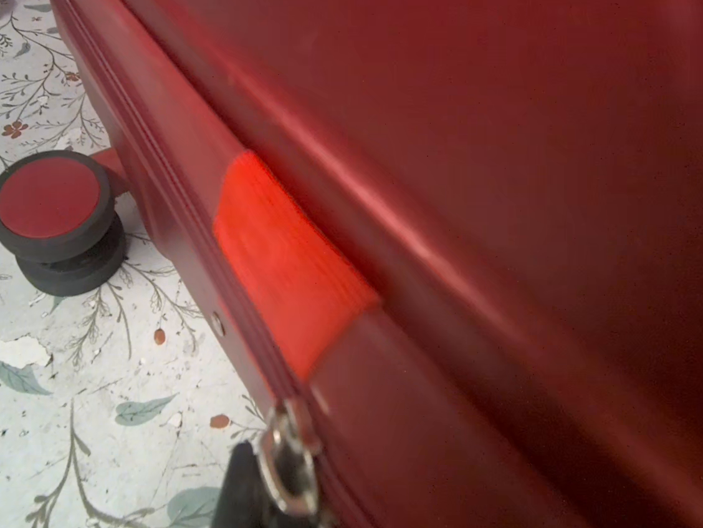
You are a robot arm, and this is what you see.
Give me the depth of the point at <49, 347>.
A. 17.9 cm
B. 30.4 cm
-> A
Give me the depth of the point at <285, 464>.
A. 5.5 cm
B. 8.3 cm
-> B
Give me the depth of the point at <160, 130>.
A. 9.8 cm
B. 5.4 cm
-> A
Give me the depth of the point at <37, 397>.
A. 16.6 cm
B. 25.8 cm
-> A
Give me the depth of the point at <341, 259>.
A. 6.5 cm
B. 4.0 cm
C. 10.5 cm
-> A
Give me the depth of the point at <286, 82>.
A. 11.6 cm
B. 6.2 cm
-> B
What is the direct line distance between the point at <286, 82> and the point at <37, 397>?
A. 18.5 cm
B. 8.3 cm
C. 12.4 cm
D. 27.7 cm
-> A
the depth at the point at <205, 396>?
A. 43.7 cm
B. 18.4 cm
C. 28.3 cm
-> B
